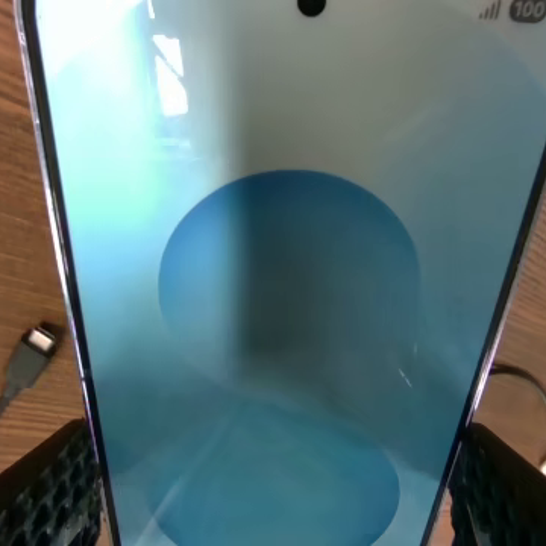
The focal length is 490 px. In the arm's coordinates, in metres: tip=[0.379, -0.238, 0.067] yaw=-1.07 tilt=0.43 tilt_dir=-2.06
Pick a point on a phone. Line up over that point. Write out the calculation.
Phone: at (298, 144)
Spot straight below the gripper: (272, 448)
Offset right in the picture ≈ 0.007 m
Offset up in the picture ≈ 0.057 m
Picture right, in the arm's axes = (cos(yaw), sin(yaw)) = (cos(-1.07), sin(-1.07)) = (0.480, -0.877)
Picture up, in the arm's axes = (-sin(yaw), cos(yaw)) = (0.877, 0.480)
Move = offset right · picture right + offset up · picture up = 0.007 · (0.480, -0.877) + 0.057 · (0.877, 0.480) = (0.053, 0.021) m
New position = tip + move = (0.379, -0.238) + (0.053, 0.021) = (0.432, -0.217) m
Distance to move = √(0.053² + 0.021²) = 0.057 m
Lined up to begin with (within 0.02 m)? 0.057 ≥ 0.02, so no
